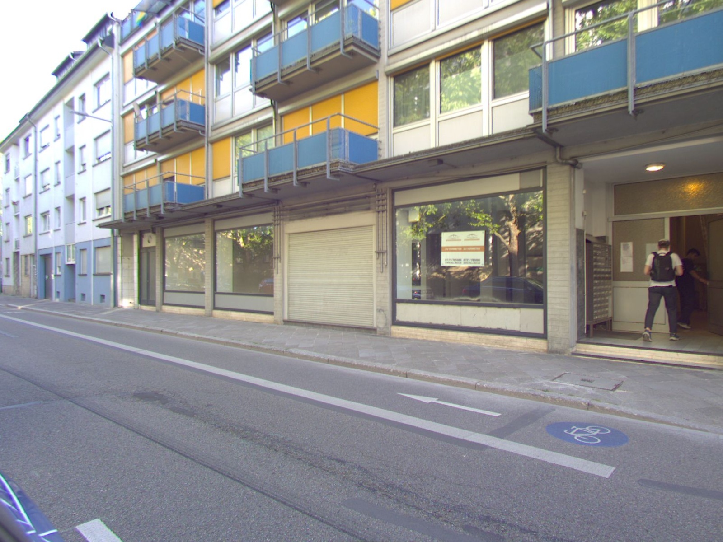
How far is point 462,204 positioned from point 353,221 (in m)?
2.83

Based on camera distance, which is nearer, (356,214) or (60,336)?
(356,214)

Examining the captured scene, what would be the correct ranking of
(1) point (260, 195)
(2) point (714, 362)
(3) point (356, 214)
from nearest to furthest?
(2) point (714, 362) → (3) point (356, 214) → (1) point (260, 195)

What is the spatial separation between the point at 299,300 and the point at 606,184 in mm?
8040

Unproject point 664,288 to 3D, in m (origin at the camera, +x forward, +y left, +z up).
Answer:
(7.74, -5.26, -0.30)

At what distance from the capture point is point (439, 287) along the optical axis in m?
19.3

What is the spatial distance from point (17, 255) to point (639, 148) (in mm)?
44271

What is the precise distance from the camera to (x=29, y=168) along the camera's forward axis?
33499 mm

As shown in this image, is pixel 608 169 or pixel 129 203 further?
pixel 129 203

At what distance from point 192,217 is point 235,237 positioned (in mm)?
1799

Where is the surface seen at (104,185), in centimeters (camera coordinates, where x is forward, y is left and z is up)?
(2271, 1282, 416)

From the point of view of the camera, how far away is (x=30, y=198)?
33259 mm

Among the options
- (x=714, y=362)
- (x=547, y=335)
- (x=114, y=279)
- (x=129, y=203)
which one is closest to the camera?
(x=714, y=362)

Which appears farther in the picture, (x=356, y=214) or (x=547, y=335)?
(x=356, y=214)

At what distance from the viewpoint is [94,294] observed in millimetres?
23770

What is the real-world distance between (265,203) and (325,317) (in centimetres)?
403

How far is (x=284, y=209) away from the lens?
1310 centimetres

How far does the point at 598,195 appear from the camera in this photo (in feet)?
31.1

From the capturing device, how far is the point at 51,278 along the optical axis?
30331 mm

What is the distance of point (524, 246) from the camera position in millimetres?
16097

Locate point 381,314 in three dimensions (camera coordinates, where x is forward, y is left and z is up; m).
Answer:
(10.52, -0.47, -0.98)

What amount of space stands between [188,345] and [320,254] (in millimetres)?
3930

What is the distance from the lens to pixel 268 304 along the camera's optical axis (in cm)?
1369
